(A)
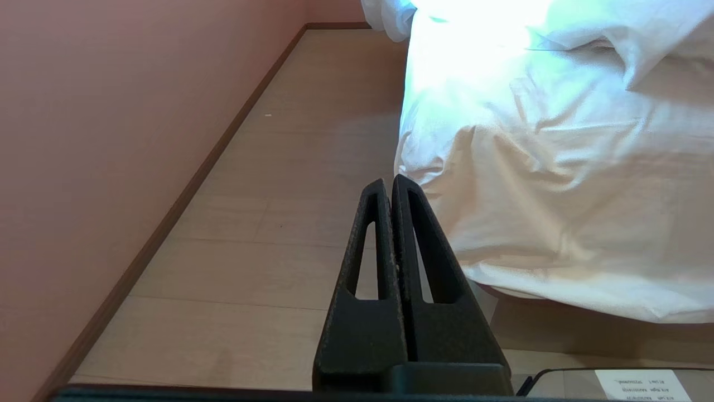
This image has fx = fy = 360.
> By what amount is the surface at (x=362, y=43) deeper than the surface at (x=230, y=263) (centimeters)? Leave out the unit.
121.4
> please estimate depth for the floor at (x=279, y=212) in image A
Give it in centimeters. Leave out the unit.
109.8
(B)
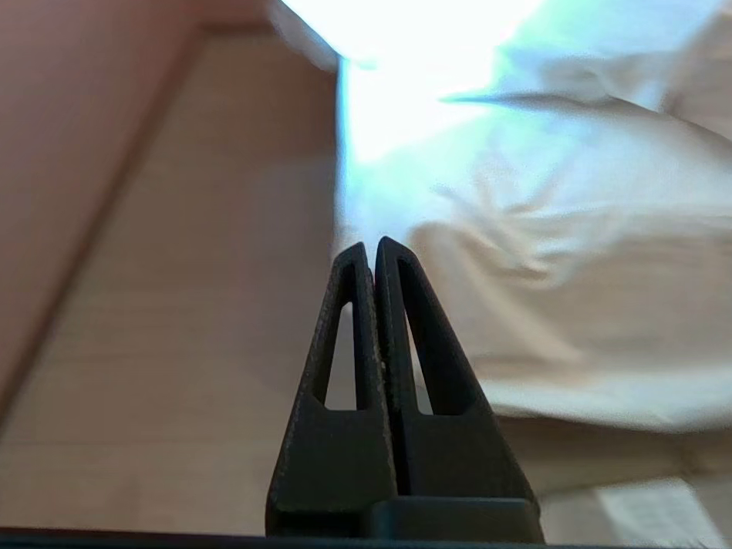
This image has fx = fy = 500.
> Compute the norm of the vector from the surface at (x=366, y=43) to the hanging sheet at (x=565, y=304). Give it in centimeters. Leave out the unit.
39.9
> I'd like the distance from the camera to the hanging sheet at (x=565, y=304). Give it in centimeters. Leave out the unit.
51.7
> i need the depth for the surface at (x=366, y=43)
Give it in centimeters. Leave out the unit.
64.4
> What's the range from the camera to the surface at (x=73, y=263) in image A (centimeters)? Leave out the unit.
74.6
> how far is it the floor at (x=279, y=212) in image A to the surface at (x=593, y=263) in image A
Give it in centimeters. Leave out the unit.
82.8
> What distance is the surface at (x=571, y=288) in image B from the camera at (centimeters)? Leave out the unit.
50.4
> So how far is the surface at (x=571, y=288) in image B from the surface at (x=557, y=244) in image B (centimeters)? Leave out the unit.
5.2
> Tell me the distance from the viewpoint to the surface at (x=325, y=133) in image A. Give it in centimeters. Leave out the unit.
143.1
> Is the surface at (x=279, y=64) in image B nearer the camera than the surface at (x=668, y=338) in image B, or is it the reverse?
surface at (x=668, y=338) in image B
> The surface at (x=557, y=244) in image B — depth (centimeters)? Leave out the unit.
48.1
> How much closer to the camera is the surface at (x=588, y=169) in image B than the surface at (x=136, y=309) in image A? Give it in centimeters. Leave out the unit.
37.7
